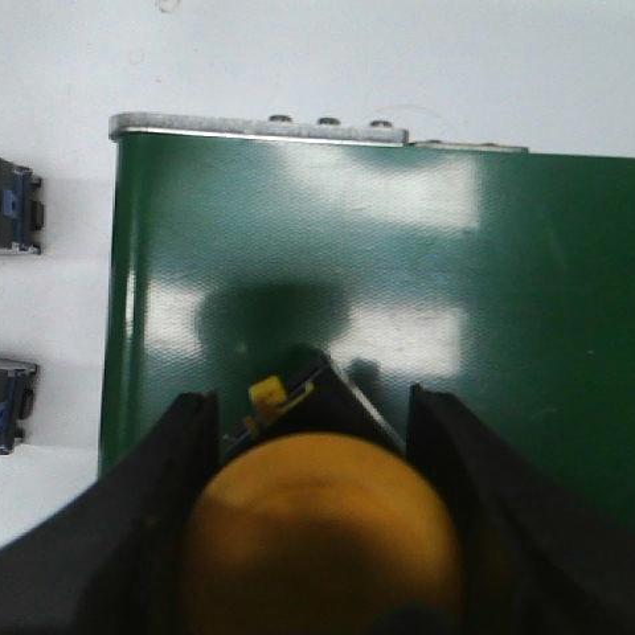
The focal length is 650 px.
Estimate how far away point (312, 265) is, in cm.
17.1
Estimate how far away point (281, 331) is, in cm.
17.0
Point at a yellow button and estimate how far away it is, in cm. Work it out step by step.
Pixel: (323, 528)
Endpoints: (185, 533), (454, 533)
Size in the image = 454 − 185 = 269 px
True size ≈ 4.0 cm
Distance = focal length × true size / size in the image = 650 × 4.0 / 269 = 9.7 cm
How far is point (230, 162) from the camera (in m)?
0.172
